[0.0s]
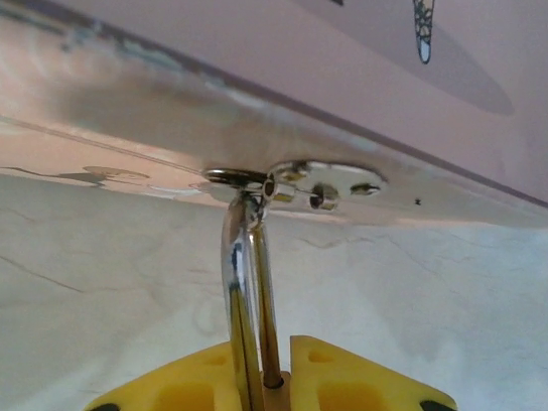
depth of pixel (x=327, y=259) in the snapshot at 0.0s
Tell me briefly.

It's roughly 0.189 m from the lens.

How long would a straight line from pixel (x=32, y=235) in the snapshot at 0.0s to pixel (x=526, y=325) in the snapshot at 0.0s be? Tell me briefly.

~0.392 m

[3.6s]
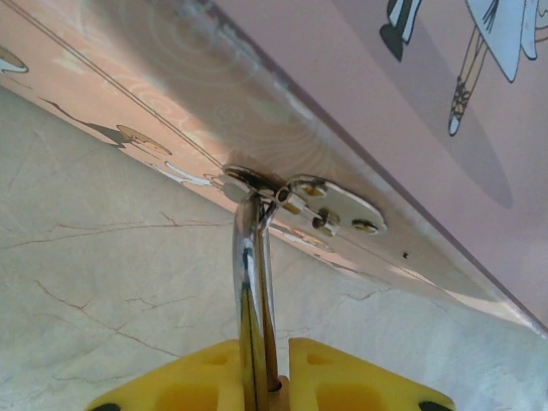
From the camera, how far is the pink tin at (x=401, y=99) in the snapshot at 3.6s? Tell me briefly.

Close to 0.064 m.

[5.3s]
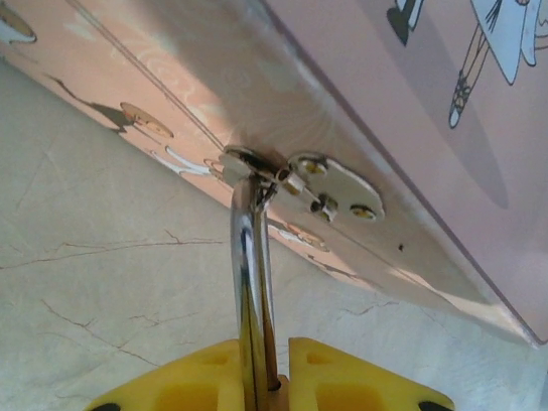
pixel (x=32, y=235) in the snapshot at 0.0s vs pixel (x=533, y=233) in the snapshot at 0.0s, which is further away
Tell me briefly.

The more distant is pixel (x=533, y=233) in the snapshot at 0.0s.

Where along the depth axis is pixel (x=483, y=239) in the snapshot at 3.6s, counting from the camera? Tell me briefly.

0.087 m from the camera.

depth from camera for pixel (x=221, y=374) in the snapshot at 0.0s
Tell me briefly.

Estimated at 0.072 m.

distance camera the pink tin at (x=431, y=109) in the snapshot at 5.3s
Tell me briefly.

Around 0.069 m.

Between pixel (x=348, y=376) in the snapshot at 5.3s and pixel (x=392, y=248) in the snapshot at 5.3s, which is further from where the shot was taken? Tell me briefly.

Pixel (x=392, y=248) in the snapshot at 5.3s sits farther back.

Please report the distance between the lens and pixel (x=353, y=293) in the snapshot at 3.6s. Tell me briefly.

Approximately 0.210 m.

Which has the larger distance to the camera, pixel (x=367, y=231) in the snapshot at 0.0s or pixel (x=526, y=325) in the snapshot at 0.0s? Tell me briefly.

Farther: pixel (x=526, y=325) in the snapshot at 0.0s

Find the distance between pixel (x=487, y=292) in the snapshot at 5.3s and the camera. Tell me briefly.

Approximately 0.096 m.

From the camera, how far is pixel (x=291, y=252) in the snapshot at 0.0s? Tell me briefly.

Its depth is about 0.174 m.

